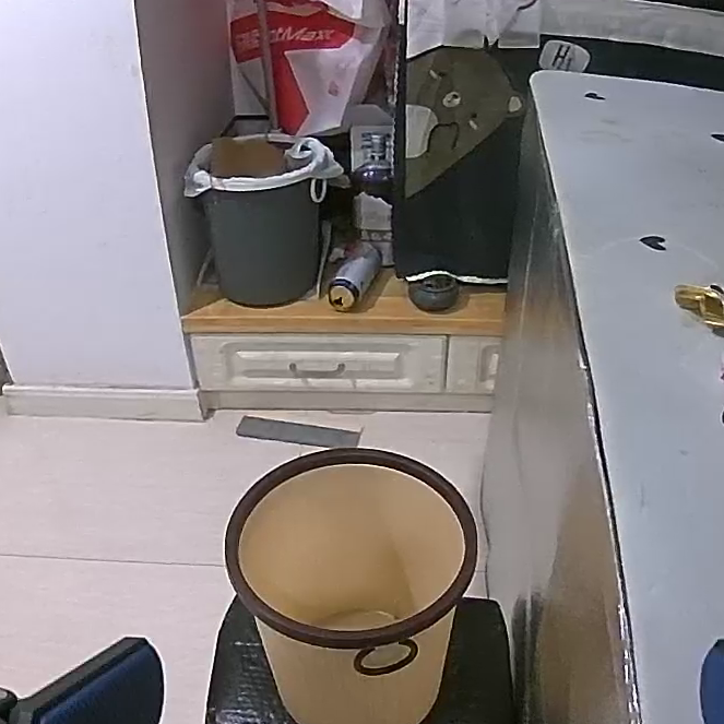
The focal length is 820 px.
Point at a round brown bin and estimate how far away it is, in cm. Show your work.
Location: (352, 548)
Edge pixels: (299, 723), (379, 451)
Apparent size = sqrt((379 - 299)^2 + (723 - 451)^2) = 284 px
True size: about 30.7 cm
Depth = focal length * true size / apparent size = 820 * 30.7 / 284 = 88.6 cm
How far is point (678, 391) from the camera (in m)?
0.575
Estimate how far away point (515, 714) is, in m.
0.874
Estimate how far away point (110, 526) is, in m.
1.388
